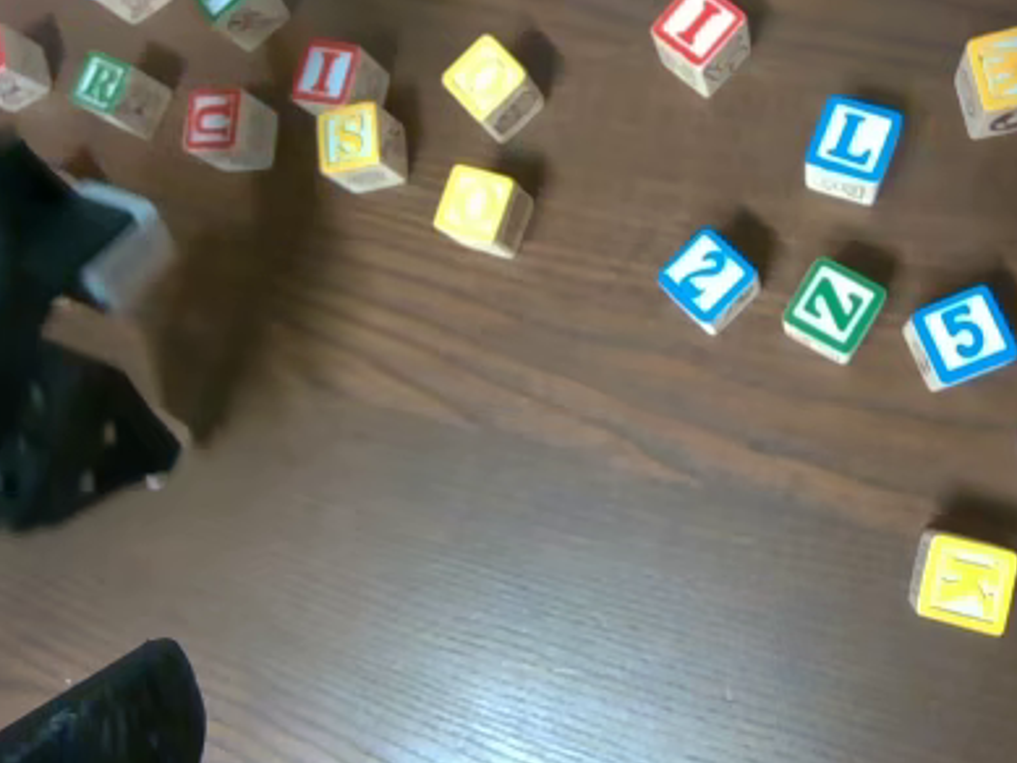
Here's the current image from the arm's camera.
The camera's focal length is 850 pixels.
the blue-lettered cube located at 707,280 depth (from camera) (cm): 33.8
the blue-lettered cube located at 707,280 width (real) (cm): 3.4
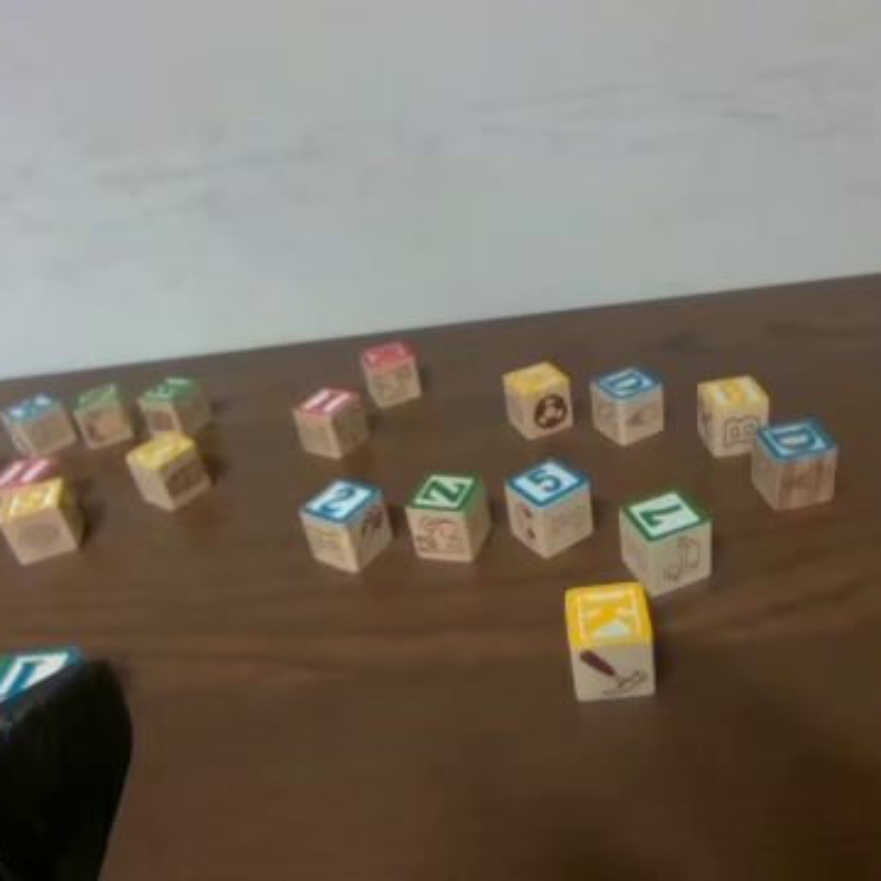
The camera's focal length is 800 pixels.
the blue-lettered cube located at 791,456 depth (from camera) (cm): 36.7
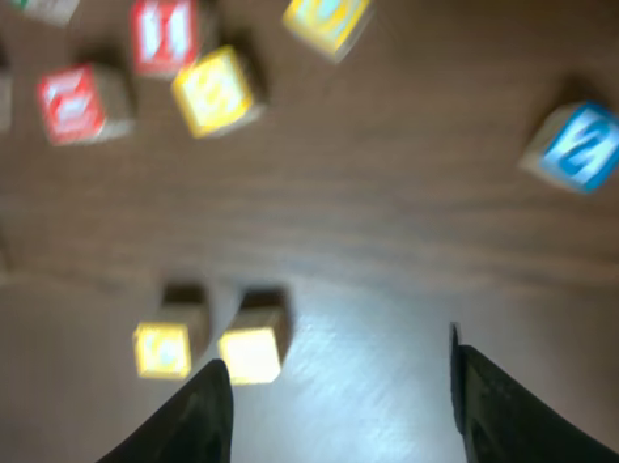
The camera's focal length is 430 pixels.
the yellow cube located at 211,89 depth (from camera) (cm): 20.4
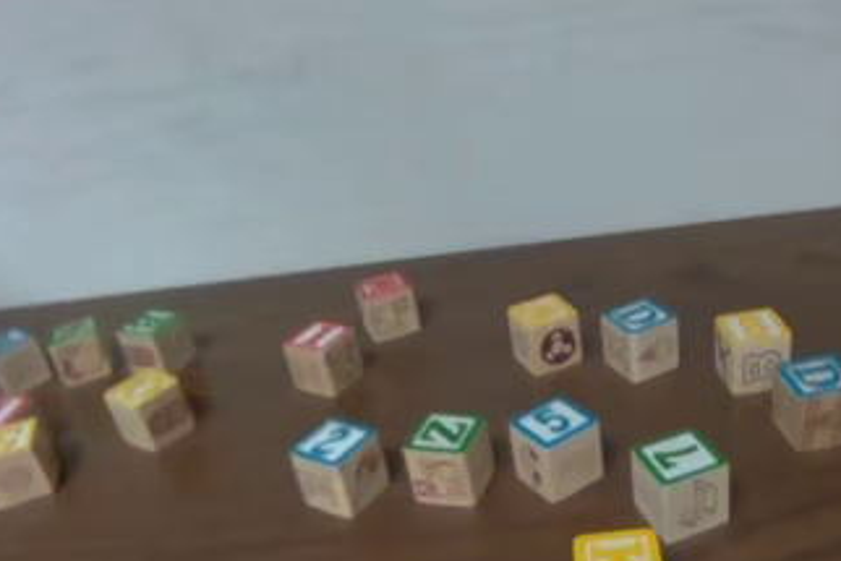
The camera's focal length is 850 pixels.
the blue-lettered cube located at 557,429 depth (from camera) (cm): 36.7
